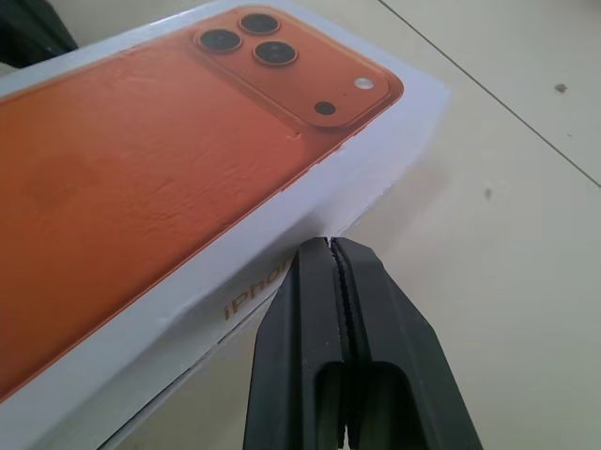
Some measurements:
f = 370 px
(1) What's the camera depth reading for the lid located at (x=141, y=141), in m? Digits only.
Solution: 0.099
(2) how far is pixel (x=174, y=381) from the lid located at (x=141, y=141) in real life
(in m) Digits only.
Solution: 0.064
(3) Pixel (x=33, y=410): more than 0.085 m from the lens or not? (Y/N)
Solution: N
(4) Need the farther of pixel (x=118, y=244) and pixel (x=197, y=41) from the camera.
Solution: pixel (x=197, y=41)
(5) Straight-line distance, pixel (x=258, y=215) to pixel (x=70, y=192), in m? Digits only.
Solution: 0.045
(6) How far is pixel (x=174, y=381) from me, looking through this camera, in m? Digits only.
Solution: 0.096
(7) Give me the depth of pixel (x=70, y=192). (in m) Digits only.
Solution: 0.088
